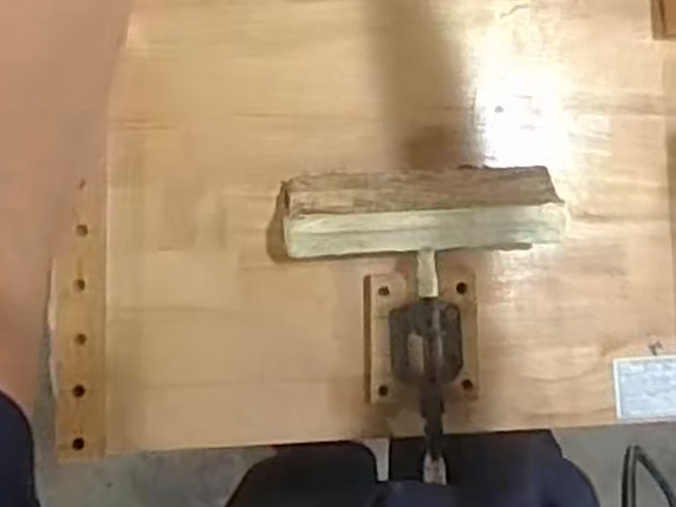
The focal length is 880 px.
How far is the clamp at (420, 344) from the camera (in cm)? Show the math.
Edges: (432, 170), (432, 482)
True size ≈ 23.8 cm
Size in the image = 482 − 170 = 312 px
Depth = focal length × true size / size in the image = 880 × 23.8 / 312 = 67.1 cm
